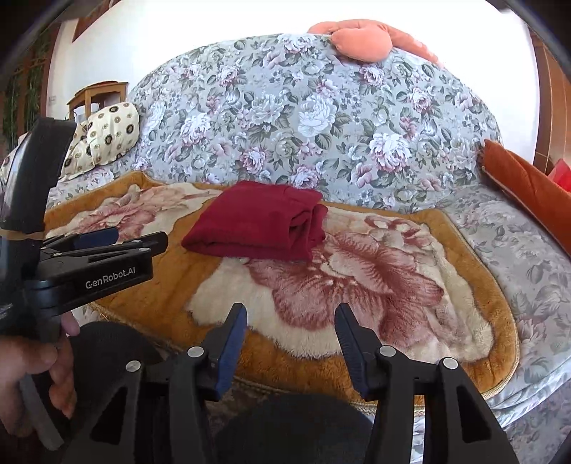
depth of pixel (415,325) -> The distance from the camera to pixel (415,325) is 220 millimeters.
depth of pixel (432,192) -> The distance from the camera to pixel (432,192) is 491 millimeters.
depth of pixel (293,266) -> The distance from the camera to pixel (293,266) is 307 millimeters.
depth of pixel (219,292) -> The distance from the camera to pixel (219,292) is 257 millimeters.
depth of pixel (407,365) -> The distance from the camera to pixel (407,365) is 65 millimeters.
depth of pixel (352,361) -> The distance from the camera to pixel (352,361) is 83 millimeters.
